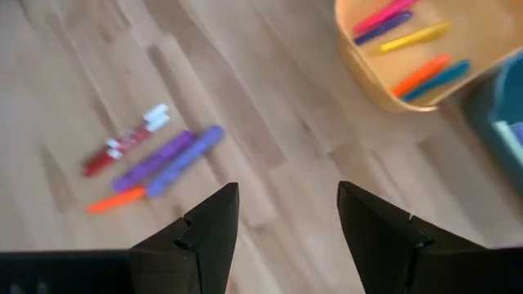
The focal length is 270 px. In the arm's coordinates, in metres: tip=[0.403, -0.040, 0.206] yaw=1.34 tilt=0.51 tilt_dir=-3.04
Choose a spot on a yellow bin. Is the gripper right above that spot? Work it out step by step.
Yellow bin: pixel (482, 40)
Spot straight below the gripper: (306, 184)
Offset right in the image ≈ 0.202 m
Offset up in the image ≈ 0.165 m
Image right, in the arm's axes = (cos(yaw), sin(yaw)) = (cos(1.34), sin(1.34)) = (0.229, 0.973)
Image up, in the arm's axes = (-sin(yaw), cos(yaw)) = (-0.973, 0.229)
Move = offset right × image right + offset up × image up = 0.202 × (0.229, 0.973) + 0.165 × (-0.973, 0.229) = (-0.114, 0.234) m
Goal = tip + move = (0.403, -0.040) + (-0.114, 0.234) = (0.289, 0.194) m
Distance to move = √((-0.114)² + 0.234²) = 0.260 m
Lined up (within 0.02 m)? 0.260 ≥ 0.02, so no
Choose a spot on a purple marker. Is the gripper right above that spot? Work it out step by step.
Purple marker: pixel (181, 142)
Spot straight below the gripper: (306, 184)
Offset right in the image ≈ -0.153 m
Offset up in the image ≈ 0.050 m
Image right, in the arm's axes = (cos(yaw), sin(yaw)) = (cos(1.34), sin(1.34)) = (0.229, 0.973)
Image up, in the arm's axes = (-sin(yaw), cos(yaw)) = (-0.973, 0.229)
Move = offset right × image right + offset up × image up = -0.153 × (0.229, 0.973) + 0.050 × (-0.973, 0.229) = (-0.084, -0.137) m
Goal = tip + move = (0.403, -0.040) + (-0.084, -0.137) = (0.319, -0.177) m
Distance to move = √((-0.084)² + (-0.137)²) = 0.161 m
Lined up (within 0.02 m)? 0.161 ≥ 0.02, so no
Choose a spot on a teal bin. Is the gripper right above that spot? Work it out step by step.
Teal bin: pixel (493, 109)
Spot straight below the gripper: (306, 184)
Offset right in the image ≈ 0.173 m
Offset up in the image ≈ 0.069 m
Image right, in the arm's axes = (cos(yaw), sin(yaw)) = (cos(1.34), sin(1.34)) = (0.229, 0.973)
Image up, in the arm's axes = (-sin(yaw), cos(yaw)) = (-0.973, 0.229)
Move = offset right × image right + offset up × image up = 0.173 × (0.229, 0.973) + 0.069 × (-0.973, 0.229) = (-0.028, 0.184) m
Goal = tip + move = (0.403, -0.040) + (-0.028, 0.184) = (0.375, 0.144) m
Distance to move = √((-0.028)² + 0.184²) = 0.186 m
Lined up (within 0.02 m)? 0.186 ≥ 0.02, so no
